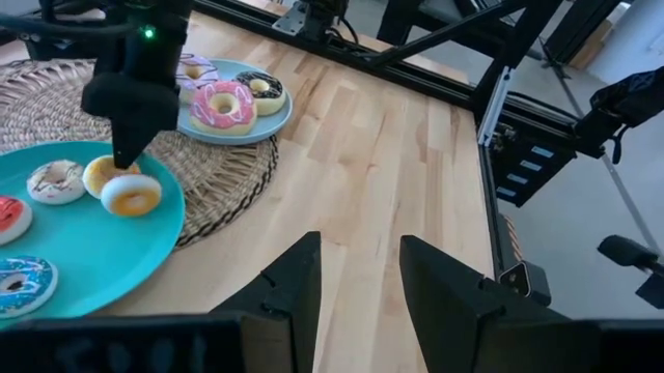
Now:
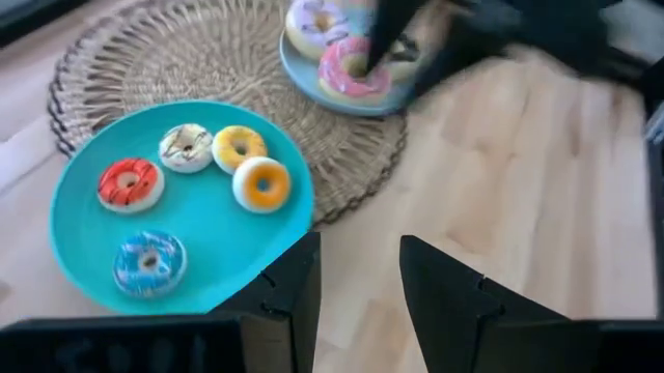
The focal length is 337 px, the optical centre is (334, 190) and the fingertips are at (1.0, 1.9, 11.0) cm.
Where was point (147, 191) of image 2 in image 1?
[11, 222]
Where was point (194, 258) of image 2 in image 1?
[66, 275]
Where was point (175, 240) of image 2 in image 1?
[44, 260]
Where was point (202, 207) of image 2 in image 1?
[76, 233]
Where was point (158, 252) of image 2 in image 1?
[24, 273]
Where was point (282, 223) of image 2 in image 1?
[156, 237]
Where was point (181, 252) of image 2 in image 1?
[50, 269]
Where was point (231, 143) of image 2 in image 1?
[103, 172]
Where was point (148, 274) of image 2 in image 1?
[13, 294]
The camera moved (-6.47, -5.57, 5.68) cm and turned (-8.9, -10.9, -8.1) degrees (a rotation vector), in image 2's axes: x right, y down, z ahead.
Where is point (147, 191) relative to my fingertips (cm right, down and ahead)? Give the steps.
Same point in image 1: (11, 222)
Lens distortion: small
With the camera's turn undone = (11, 222) rotated by (8.9, 10.9, 8.1) degrees = (117, 133)
Disparity in y = 133 − 191 = -58 px
Pixels from centre = 133 − 190 = -57 px
Depth = (focal length × move down − pixels from centre × move ahead) / disparity = (337 × (-5.57) − (-57) × 5.68) / (-58) = (-1877.09 − (-323.76)) / (-58) = -1553.33 / (-58) = 26.8 cm
Right of the camera ≈ -15.0 cm
Down from the camera ≈ 0.1 cm
From the fingertips = (right, down, depth) − fingertips = (-15.0, 0.1, 26.8) − (1.0, 1.9, 11.0) = (-16.0, -1.8, 15.8) cm
Between the fingers? no
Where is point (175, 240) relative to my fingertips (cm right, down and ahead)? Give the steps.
Same point in image 1: (44, 260)
Lens distortion: small
With the camera's turn undone = (44, 260) rotated by (8.9, 10.9, 8.1) degrees = (141, 170)
Disparity in y = 170 − 240 = -70 px
Pixels from centre = 170 − 190 = -20 px
Depth = (focal length × move down − pixels from centre × move ahead) / disparity = (337 × (-5.57) − (-20) × 5.68) / (-70) = (-1877.09 − (-113.6)) / (-70) = -1763.49 / (-70) = 25.2 cm
Right of the camera = (x − centre x) × depth / focal length = (175 − 334) × 25.2 / 337 = -11.9 cm
Down from the camera = (y − centre y) × depth / focal length = (240 − 190) × 25.2 / 337 = 3.7 cm
From the fingertips = (right, down, depth) − fingertips = (-11.9, 3.7, 25.2) − (1.0, 1.9, 11.0) = (-12.9, 1.8, 14.2) cm
Between the fingers? no
